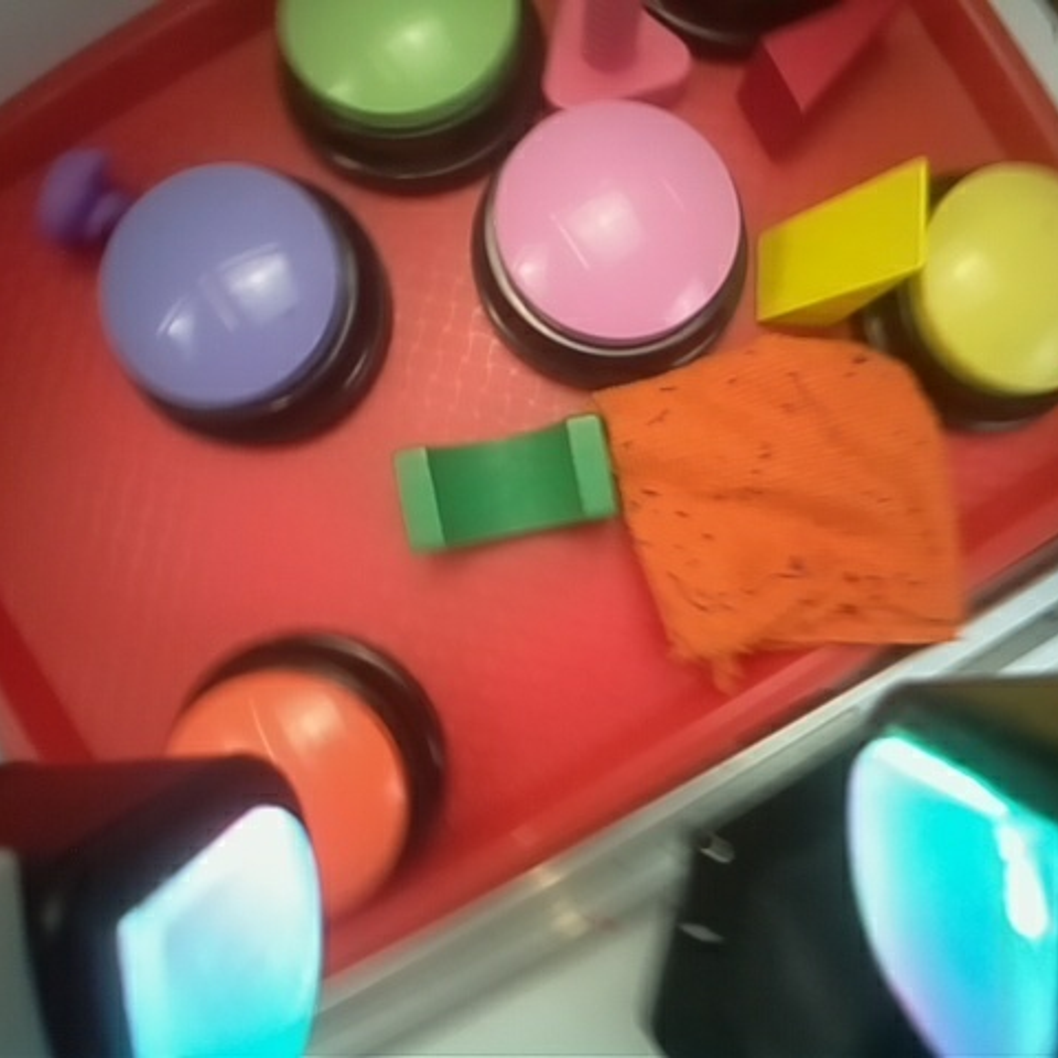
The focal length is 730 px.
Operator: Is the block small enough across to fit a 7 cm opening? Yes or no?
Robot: yes
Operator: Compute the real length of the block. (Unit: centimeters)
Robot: 6.0
